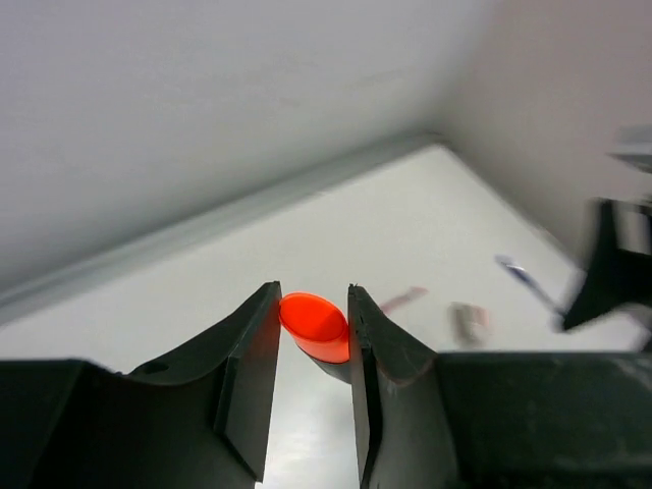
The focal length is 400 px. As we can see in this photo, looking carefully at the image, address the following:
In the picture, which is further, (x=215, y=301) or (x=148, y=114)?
(x=215, y=301)

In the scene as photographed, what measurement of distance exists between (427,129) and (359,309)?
36.34 inches

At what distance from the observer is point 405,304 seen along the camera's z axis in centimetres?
59.2

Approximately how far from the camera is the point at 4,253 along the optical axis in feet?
1.397

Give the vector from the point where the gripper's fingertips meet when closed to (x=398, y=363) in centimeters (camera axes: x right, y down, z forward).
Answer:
(2.0, 0.4, -7.3)

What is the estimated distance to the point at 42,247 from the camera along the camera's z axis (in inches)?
17.80

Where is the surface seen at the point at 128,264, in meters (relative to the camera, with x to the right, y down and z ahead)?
(-0.260, 0.025, 0.514)

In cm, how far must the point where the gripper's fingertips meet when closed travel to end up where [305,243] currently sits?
45.6

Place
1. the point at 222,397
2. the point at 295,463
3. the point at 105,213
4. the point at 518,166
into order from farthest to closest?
the point at 518,166 → the point at 105,213 → the point at 295,463 → the point at 222,397

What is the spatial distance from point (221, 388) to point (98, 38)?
381 mm

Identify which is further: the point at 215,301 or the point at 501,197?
the point at 501,197

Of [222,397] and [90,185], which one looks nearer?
[222,397]

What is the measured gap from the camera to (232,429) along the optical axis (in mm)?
77

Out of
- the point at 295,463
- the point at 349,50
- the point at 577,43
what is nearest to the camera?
the point at 295,463

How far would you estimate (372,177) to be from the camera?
750 millimetres

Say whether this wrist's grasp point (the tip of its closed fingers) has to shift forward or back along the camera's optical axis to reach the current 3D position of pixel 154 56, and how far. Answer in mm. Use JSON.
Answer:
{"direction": "forward", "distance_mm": 233}

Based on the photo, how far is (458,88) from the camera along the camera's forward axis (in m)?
0.899

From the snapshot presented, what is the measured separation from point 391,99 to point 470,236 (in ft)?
0.964

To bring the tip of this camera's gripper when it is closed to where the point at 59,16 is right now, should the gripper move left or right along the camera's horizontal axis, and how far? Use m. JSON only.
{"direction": "left", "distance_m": 0.205}

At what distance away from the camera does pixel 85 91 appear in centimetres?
36.3

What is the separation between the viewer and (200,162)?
53.1cm

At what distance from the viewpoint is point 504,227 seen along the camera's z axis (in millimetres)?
784

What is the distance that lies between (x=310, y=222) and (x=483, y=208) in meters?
0.381

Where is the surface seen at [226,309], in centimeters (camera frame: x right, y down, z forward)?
(-13.0, 8.1, 50.1)

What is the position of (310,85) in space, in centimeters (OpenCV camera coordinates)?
(-2.8, -22.6, 56.4)

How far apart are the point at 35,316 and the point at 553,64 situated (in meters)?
0.920

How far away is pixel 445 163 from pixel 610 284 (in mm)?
561
